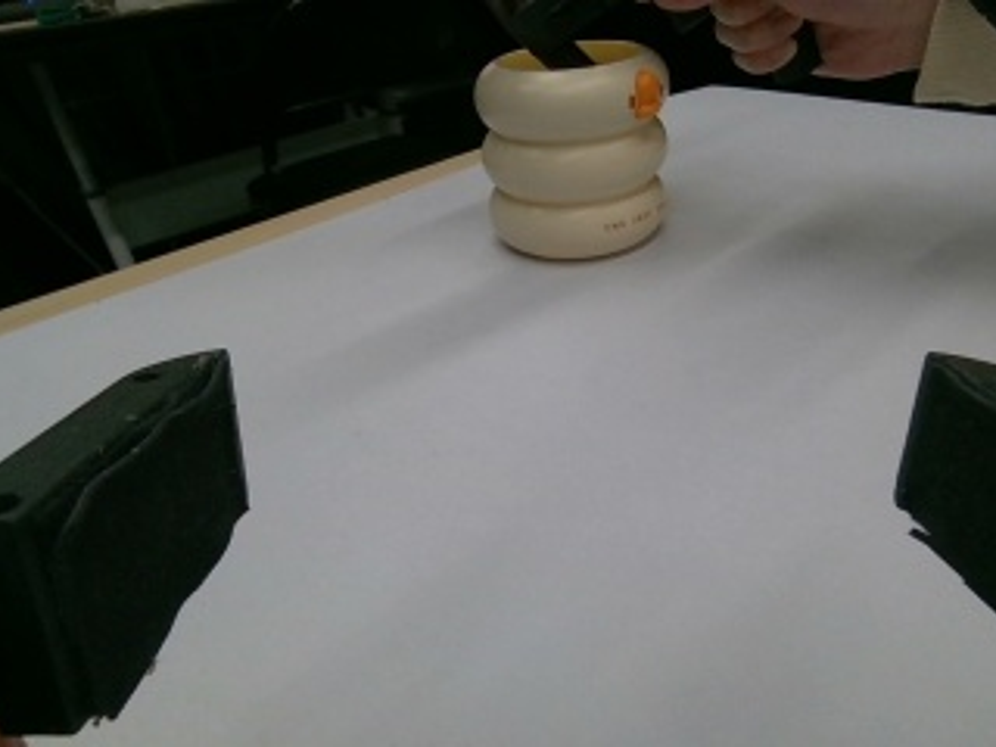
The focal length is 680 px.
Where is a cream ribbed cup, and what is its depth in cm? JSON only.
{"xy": [574, 138], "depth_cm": 33.7}
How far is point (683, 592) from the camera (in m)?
0.194
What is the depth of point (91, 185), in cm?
141.4
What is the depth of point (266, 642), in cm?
19.2
